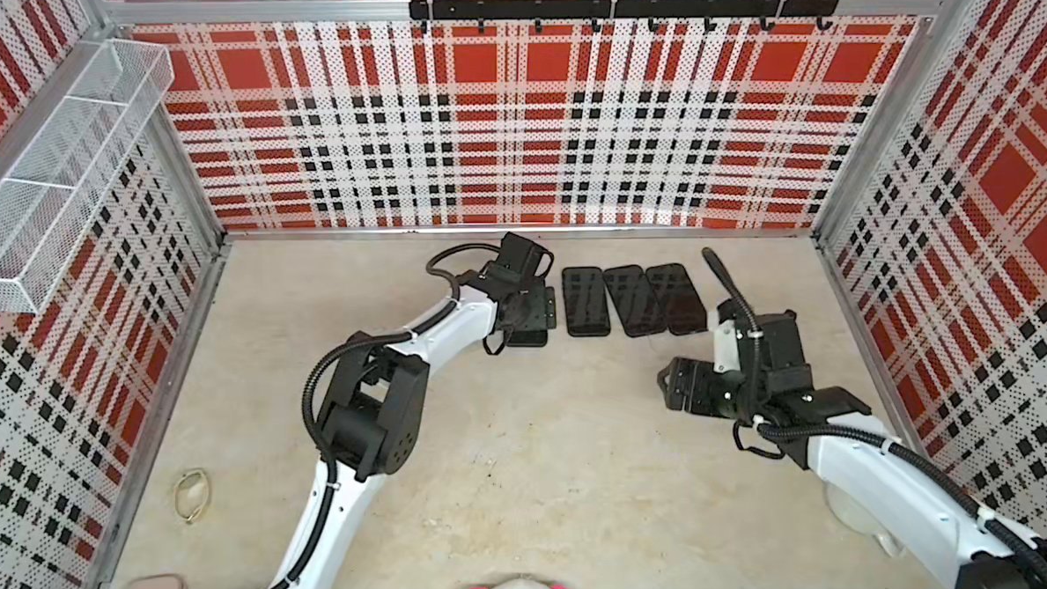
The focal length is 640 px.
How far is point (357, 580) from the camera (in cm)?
83.8
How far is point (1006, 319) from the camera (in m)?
0.837
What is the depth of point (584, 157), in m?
1.175
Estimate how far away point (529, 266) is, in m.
0.902
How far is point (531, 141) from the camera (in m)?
1.136
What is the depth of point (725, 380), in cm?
76.8
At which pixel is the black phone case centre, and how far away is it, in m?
(585, 287), 1.131 m
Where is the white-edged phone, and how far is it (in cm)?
(676, 294), 115.7 cm
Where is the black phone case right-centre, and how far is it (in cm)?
(632, 292), 112.1 cm
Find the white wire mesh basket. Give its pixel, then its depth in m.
(10, 256), 0.693 m
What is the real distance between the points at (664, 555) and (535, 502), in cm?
18.3
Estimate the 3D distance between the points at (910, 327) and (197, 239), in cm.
125.8
